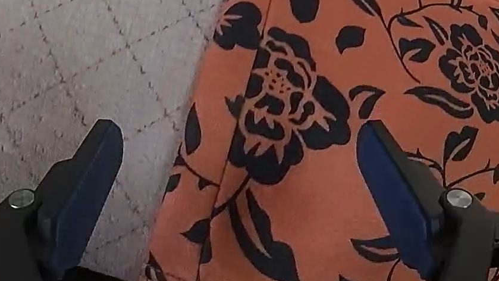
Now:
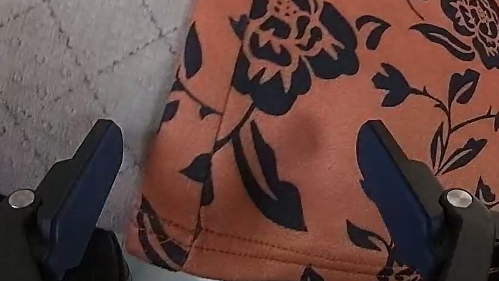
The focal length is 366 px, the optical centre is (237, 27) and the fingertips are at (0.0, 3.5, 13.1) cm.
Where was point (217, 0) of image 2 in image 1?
[215, 82]
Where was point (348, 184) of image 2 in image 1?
[340, 244]
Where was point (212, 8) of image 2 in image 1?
[210, 90]
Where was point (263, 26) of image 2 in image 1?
[258, 104]
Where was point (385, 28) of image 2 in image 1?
[379, 96]
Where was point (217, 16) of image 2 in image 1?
[214, 98]
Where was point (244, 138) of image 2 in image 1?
[240, 205]
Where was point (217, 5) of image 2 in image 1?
[215, 87]
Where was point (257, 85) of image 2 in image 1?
[252, 158]
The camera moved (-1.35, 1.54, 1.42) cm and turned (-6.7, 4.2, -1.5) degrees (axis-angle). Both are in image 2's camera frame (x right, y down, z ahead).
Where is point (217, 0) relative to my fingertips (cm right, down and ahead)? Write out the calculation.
In image 1: (215, 82)
Lens distortion: small
Corrected for the turn = (215, 82) rotated by (6.7, -4.2, 1.5) degrees = (187, 38)
Shift in y = 38 − 0 = 38 px
Pixels from centre = 38 − 27 = 11 px
Depth = (focal length × move down − pixels from centre × move ahead) ÷ shift = (366 × 1.54 − 11 × 1.42) ÷ 38 = (563.64 − 15.62) ÷ 38 = 548.02 ÷ 38 = 14.4 cm
Right of the camera = (x − centre x) × depth ÷ focal length = (217 − 237) × 14.4 ÷ 366 = -0.8 cm
Down from the camera = (y − centre y) × depth ÷ focal length = (0 − 27) × 14.4 ÷ 366 = -1.1 cm
Offset = (right, down, depth) − fingertips = (-0.8, -1.1, 14.4) − (0.0, 3.5, 13.1) = (-0.8, -4.6, 1.3) cm
Between the fingers? no
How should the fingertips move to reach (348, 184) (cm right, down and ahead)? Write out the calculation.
In image 1: (340, 244)
Lens distortion: too large to triangulate
Depth ≈ 13.6 cm
Right of the camera ≈ 4.6 cm
Down from the camera ≈ 6.5 cm
Offset = (right, down, depth) − fingertips = (4.6, 6.5, 13.6) − (0.0, 3.5, 13.1) = (4.6, 3.0, 0.5) cm
Between the fingers? no
